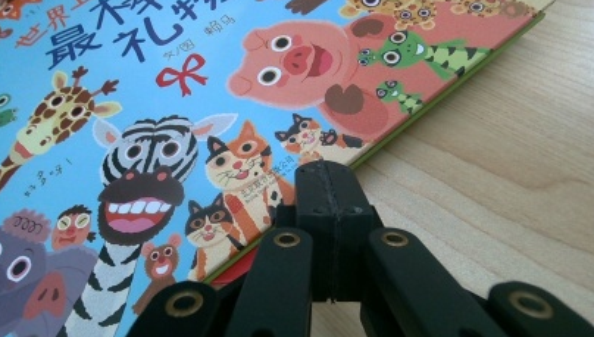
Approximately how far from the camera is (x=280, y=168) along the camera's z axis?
0.11 meters

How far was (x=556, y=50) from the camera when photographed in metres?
0.14

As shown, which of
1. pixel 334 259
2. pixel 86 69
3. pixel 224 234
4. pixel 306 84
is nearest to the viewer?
pixel 334 259

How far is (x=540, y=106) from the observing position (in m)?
0.13

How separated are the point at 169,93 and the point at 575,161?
16.2 centimetres

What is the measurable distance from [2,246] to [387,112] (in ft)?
0.50

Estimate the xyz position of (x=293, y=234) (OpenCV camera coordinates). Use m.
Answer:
(-0.001, 0.014, 0.070)

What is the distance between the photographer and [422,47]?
126mm

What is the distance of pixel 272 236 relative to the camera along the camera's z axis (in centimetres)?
6.9

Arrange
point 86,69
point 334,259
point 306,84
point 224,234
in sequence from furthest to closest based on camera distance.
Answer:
1. point 86,69
2. point 306,84
3. point 224,234
4. point 334,259

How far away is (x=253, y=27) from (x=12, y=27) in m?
0.15

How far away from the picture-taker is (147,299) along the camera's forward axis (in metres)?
0.09

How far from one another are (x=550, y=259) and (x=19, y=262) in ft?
0.60

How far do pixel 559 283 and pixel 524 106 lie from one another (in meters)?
0.07

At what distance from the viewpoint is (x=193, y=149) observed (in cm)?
12.3

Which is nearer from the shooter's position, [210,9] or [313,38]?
[313,38]

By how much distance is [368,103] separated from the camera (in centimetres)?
11.9

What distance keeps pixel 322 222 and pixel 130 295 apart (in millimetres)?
68

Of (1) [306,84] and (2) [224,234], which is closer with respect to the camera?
(2) [224,234]

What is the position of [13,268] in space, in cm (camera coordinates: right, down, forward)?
(-10.2, 3.6, 11.4)

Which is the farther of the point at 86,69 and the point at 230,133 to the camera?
the point at 86,69

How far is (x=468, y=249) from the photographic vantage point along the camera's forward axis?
0.363ft

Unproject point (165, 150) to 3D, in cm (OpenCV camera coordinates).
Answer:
(-5.2, -0.7, 12.5)
